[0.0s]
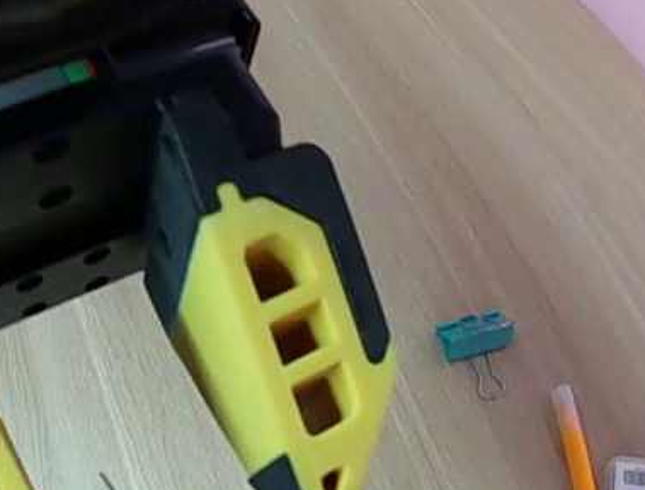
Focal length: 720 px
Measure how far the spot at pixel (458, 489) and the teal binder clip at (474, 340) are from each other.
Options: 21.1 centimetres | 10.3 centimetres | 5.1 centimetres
10.3 centimetres

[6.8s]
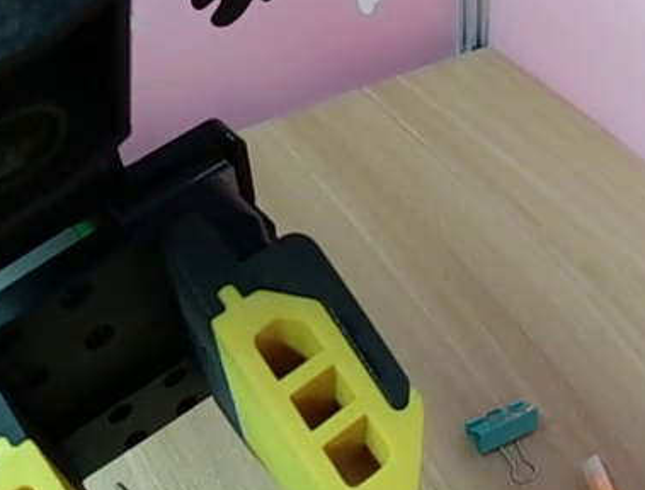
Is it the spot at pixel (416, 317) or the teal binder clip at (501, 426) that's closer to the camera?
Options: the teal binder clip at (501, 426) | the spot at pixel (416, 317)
the teal binder clip at (501, 426)

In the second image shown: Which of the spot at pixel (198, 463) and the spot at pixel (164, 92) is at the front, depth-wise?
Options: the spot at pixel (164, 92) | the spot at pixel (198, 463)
the spot at pixel (198, 463)

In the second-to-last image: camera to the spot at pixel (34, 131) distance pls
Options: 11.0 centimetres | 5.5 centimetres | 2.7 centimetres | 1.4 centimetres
11.0 centimetres

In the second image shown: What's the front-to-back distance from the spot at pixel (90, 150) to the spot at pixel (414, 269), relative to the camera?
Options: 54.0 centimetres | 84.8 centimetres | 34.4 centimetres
54.0 centimetres

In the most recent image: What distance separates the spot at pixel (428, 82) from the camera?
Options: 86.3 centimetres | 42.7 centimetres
86.3 centimetres

